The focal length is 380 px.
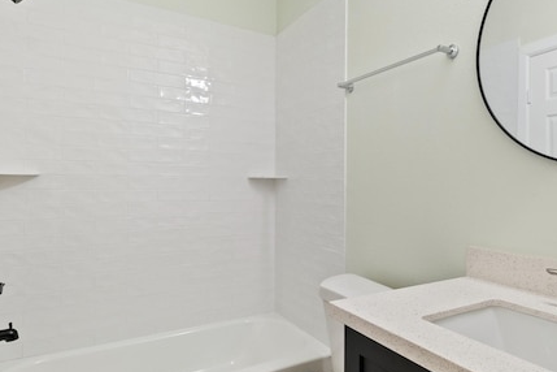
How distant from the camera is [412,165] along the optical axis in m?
1.44

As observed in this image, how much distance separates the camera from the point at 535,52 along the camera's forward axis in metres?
1.00

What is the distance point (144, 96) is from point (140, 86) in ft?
0.19

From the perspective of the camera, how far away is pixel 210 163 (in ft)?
7.92

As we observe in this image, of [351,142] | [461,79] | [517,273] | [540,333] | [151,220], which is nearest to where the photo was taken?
[540,333]

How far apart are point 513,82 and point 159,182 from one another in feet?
6.13

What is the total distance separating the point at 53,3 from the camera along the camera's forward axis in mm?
2100

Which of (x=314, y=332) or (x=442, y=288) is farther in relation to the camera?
(x=314, y=332)

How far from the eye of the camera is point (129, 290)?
2.22m

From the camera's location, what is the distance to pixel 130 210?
223 cm

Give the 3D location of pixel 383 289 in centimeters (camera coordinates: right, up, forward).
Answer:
(43, -42, 147)

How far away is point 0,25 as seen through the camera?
2.01 metres

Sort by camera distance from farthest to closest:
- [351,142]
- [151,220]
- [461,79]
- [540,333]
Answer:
[151,220] → [351,142] → [461,79] → [540,333]

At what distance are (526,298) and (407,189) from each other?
0.64 m

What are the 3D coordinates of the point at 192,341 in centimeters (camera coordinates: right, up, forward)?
(-49, -91, 228)

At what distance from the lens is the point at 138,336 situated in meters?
2.23

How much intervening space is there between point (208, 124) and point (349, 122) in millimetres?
970

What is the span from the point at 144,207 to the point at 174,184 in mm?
209

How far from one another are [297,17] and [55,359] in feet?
7.44

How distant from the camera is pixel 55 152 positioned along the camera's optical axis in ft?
6.87

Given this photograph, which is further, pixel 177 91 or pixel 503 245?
pixel 177 91

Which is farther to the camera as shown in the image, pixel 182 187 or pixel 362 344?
pixel 182 187

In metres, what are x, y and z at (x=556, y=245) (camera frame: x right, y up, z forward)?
(0.75, -0.16, 0.94)
